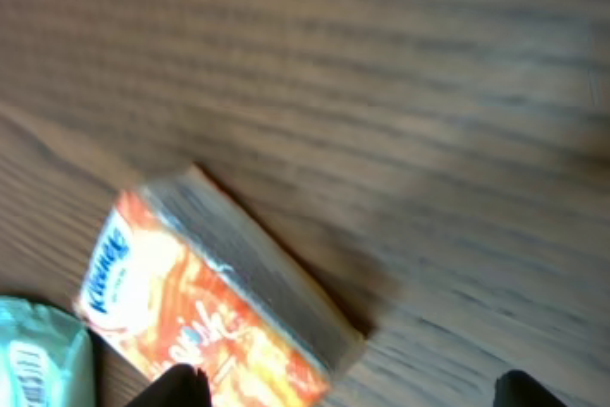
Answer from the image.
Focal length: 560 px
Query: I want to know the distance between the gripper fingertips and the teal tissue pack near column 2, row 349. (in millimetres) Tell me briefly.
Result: Around 162 millimetres to the teal tissue pack near column 2, row 349.
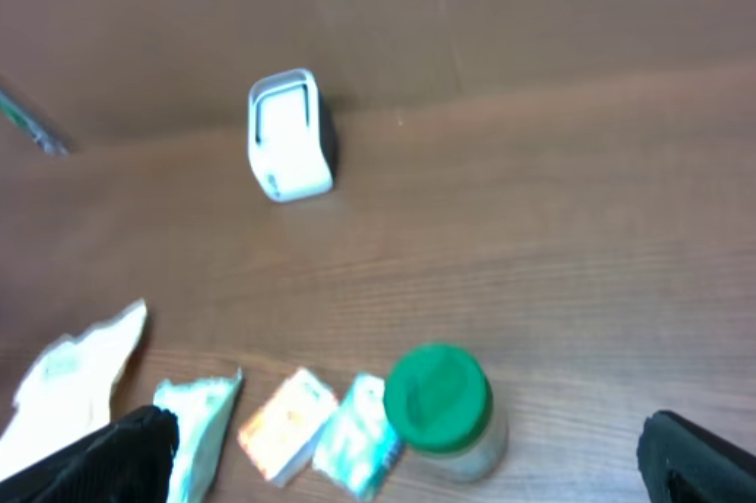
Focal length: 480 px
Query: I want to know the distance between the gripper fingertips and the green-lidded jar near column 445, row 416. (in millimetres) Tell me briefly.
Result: Around 191 millimetres to the green-lidded jar near column 445, row 416.
